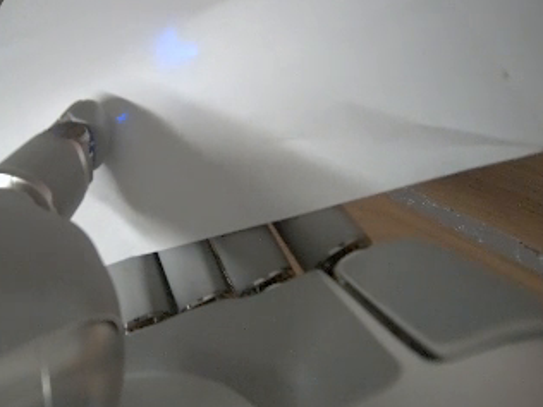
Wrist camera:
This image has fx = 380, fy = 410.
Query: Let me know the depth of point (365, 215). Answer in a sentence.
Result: Seen from the camera, point (365, 215) lies at a depth of 47.3 cm.
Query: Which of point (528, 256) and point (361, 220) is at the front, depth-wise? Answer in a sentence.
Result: Between point (528, 256) and point (361, 220), the one closer to the camera is point (528, 256).
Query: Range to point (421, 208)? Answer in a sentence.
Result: From the viewpoint of this photo, point (421, 208) is 43.3 cm away.
